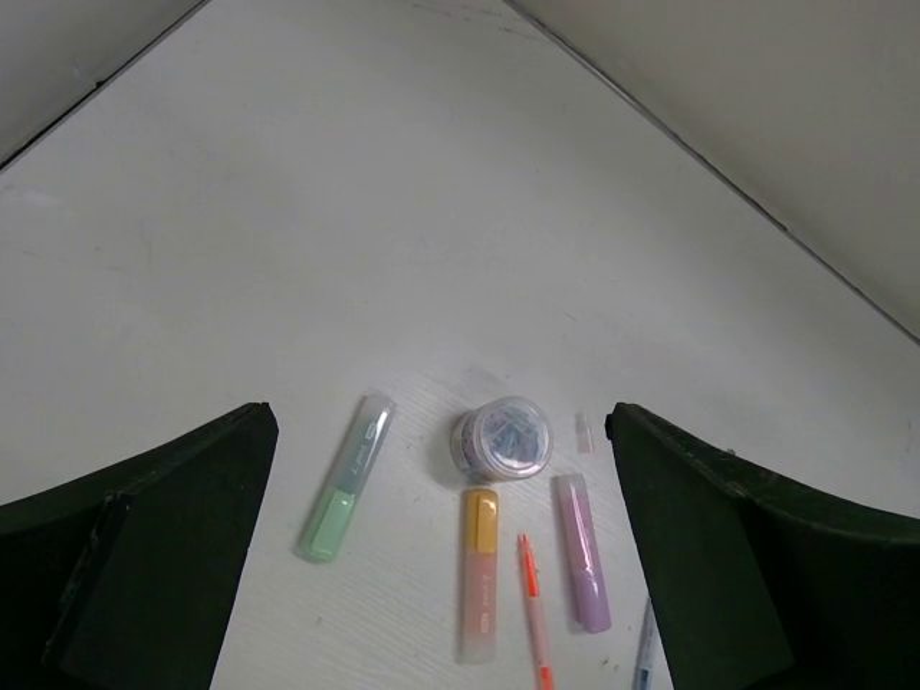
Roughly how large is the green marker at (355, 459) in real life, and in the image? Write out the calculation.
Physical size: about 12.0 cm
Edges: (312, 561), (382, 396)
Size in the image = sqrt((382 - 312)^2 + (561 - 396)^2) = 179 px
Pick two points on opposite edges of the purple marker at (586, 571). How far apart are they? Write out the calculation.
Physical size: about 11.6 cm
Edges: (570, 474), (596, 632)
Size in the image = sqrt((596 - 570)^2 + (632 - 474)^2) = 160 px
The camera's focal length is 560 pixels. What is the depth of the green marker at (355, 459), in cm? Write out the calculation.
Depth = focal length * physical size / size in the image = 560 * 12.0 / 179 = 37.5 cm
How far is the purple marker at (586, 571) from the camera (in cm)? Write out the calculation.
Depth = focal length * physical size / size in the image = 560 * 11.6 / 160 = 40.6 cm
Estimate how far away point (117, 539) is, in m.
0.083
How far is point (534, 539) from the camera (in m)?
0.433
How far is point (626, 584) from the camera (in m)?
0.452
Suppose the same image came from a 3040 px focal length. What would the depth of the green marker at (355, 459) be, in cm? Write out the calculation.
Depth = focal length * physical size / size in the image = 3040 * 12.0 / 179 = 203.8 cm
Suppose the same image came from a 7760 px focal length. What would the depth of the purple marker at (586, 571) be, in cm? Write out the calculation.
Depth = focal length * physical size / size in the image = 7760 * 11.6 / 160 = 562.6 cm
